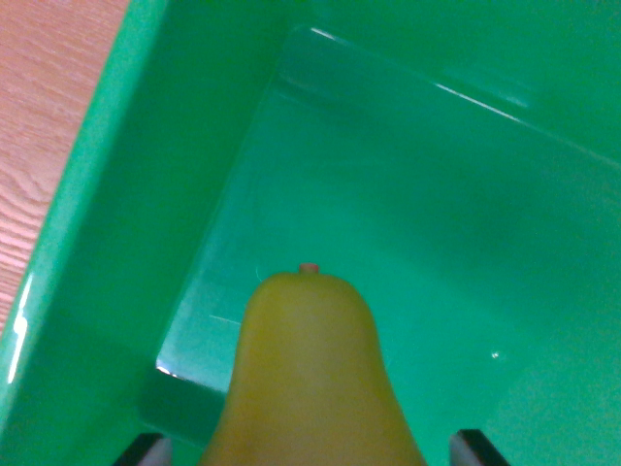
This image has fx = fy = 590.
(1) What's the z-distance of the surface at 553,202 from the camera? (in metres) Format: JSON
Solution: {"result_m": 0.312}
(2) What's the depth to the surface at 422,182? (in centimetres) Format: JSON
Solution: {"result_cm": 31.2}
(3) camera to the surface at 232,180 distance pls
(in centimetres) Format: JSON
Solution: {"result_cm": 31.2}
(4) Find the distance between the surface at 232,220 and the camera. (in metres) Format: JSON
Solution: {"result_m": 0.315}
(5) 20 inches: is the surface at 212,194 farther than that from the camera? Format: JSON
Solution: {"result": false}
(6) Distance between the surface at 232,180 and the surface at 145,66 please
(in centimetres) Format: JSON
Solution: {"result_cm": 12.9}
